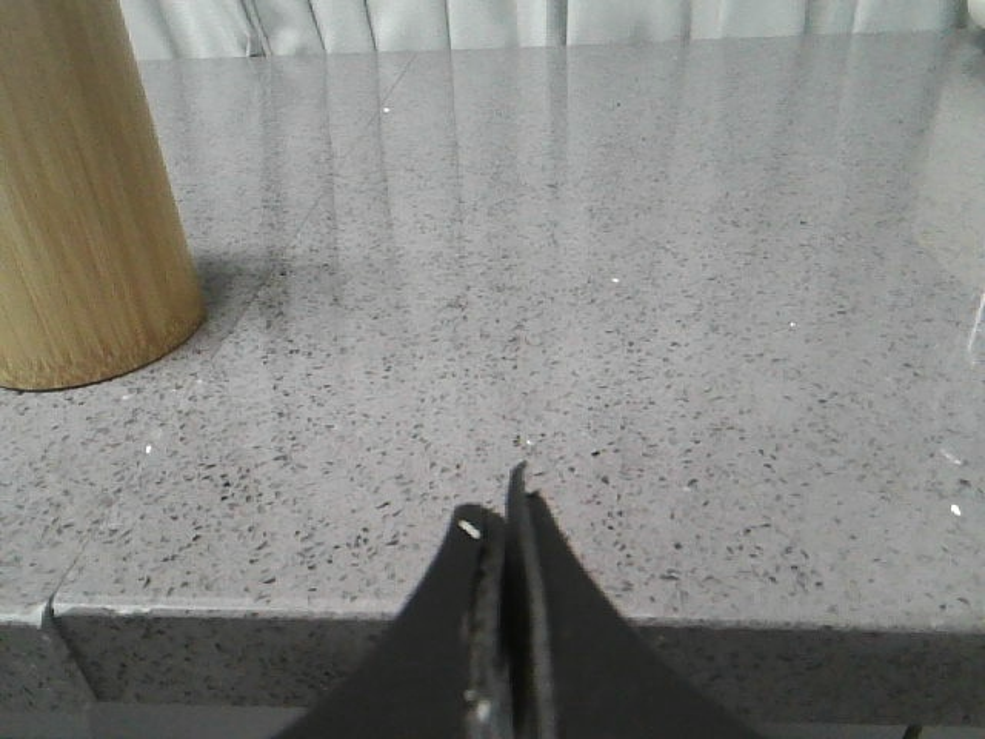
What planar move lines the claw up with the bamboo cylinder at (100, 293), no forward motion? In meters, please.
left by 0.131 metres / up by 0.001 metres
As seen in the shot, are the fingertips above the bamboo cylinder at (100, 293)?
no
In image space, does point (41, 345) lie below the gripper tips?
no
